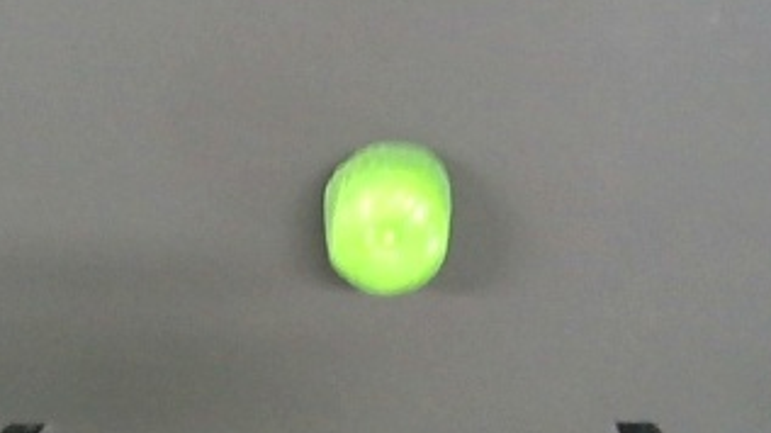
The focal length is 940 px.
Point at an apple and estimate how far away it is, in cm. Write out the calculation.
Location: (387, 217)
Endpoints: (387, 142), (387, 295)
Span in pixels = 295 − 142 = 153 px
Real span ≈ 8.3 cm
Depth = focal length × real span / span in pixels = 940 × 8.3 / 153 = 51.0 cm
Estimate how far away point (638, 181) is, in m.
0.527
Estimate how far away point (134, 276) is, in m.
0.545
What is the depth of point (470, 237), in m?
0.536
